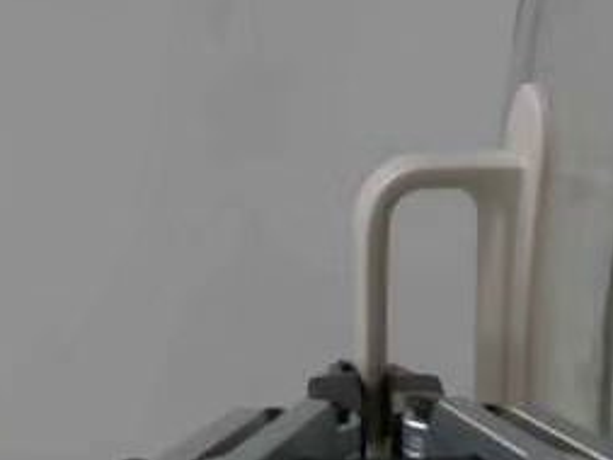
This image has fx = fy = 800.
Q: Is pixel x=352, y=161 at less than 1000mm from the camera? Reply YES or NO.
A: YES
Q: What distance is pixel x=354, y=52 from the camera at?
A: 561mm
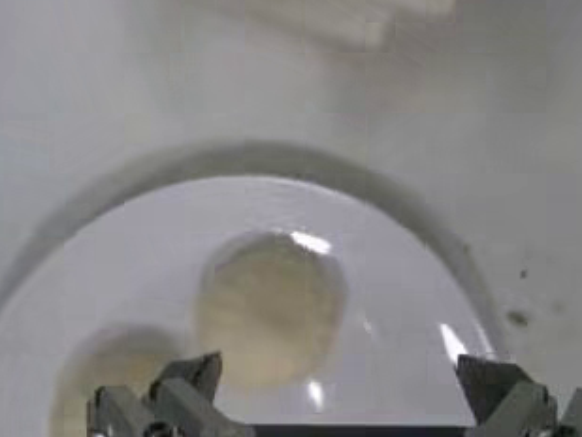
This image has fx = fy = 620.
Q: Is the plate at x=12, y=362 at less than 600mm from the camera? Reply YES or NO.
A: YES
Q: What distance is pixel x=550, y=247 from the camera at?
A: 383mm
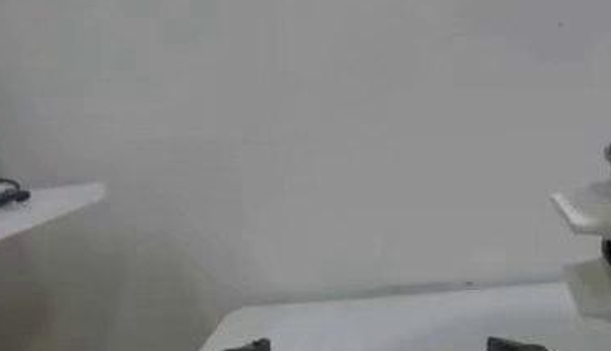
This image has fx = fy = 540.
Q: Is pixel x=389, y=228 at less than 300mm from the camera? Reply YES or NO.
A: NO
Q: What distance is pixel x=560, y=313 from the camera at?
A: 594mm
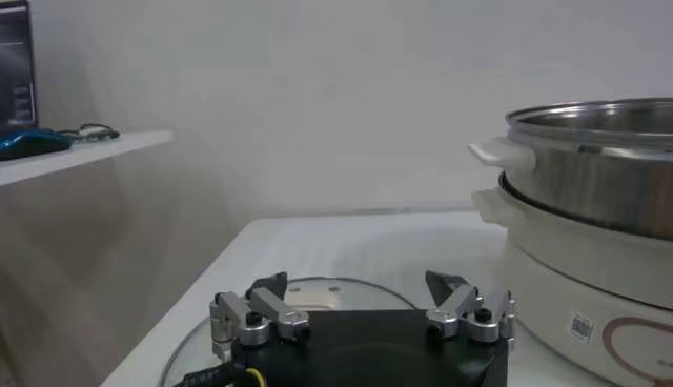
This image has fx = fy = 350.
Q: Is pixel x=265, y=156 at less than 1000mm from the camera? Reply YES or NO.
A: YES
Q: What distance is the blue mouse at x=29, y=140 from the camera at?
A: 427mm
